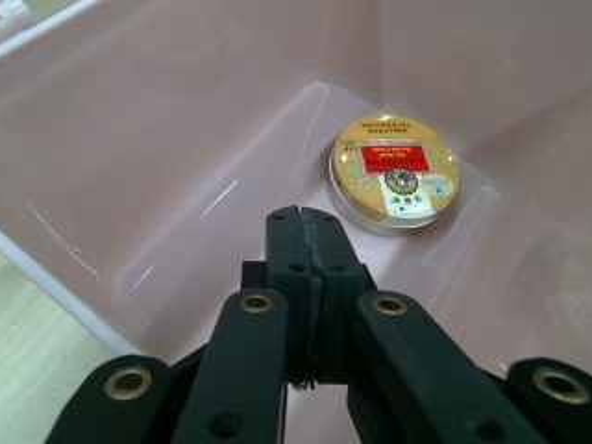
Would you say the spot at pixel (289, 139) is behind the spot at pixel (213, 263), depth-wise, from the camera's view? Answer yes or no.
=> Yes.
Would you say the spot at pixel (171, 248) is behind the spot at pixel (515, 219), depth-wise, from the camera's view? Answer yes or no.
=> No.
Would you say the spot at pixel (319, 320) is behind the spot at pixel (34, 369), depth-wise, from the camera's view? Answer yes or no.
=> No.
